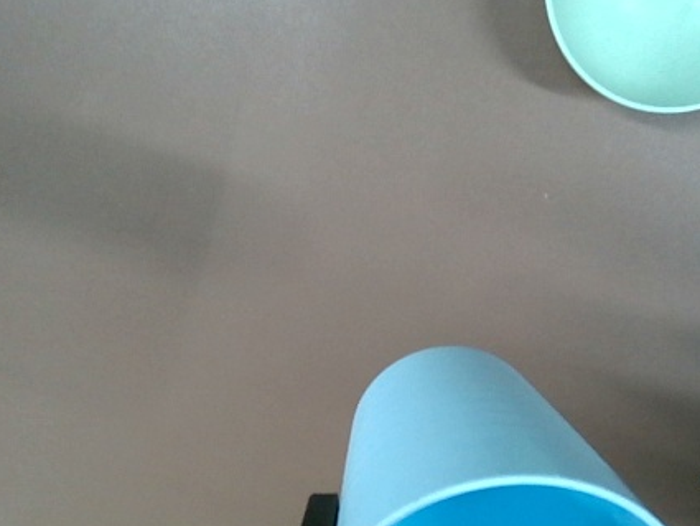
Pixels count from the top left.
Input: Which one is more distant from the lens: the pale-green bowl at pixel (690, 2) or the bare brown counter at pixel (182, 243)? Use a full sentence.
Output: Ranking the pale-green bowl at pixel (690, 2) and the bare brown counter at pixel (182, 243) by depth, the farther comes out as the bare brown counter.
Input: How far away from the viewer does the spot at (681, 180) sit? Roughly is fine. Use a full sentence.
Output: The spot at (681, 180) has a depth from the camera of 39 cm.
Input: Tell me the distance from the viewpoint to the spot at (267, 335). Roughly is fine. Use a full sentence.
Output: Relative to the camera, the spot at (267, 335) sits at a depth of 45 cm.
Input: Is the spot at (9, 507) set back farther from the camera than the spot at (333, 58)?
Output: Yep
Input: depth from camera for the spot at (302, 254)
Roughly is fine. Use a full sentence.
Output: The camera sees the spot at (302, 254) at a depth of 43 cm.
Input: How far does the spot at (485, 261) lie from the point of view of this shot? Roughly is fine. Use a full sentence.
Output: The distance from the camera to the spot at (485, 261) is 41 cm.
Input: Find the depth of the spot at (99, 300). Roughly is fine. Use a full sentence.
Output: The spot at (99, 300) lies at roughly 46 cm from the camera.
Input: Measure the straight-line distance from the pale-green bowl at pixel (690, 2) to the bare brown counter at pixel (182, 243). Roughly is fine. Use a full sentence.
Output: The 3D distance between the pale-green bowl at pixel (690, 2) and the bare brown counter at pixel (182, 243) comes to 34 cm.
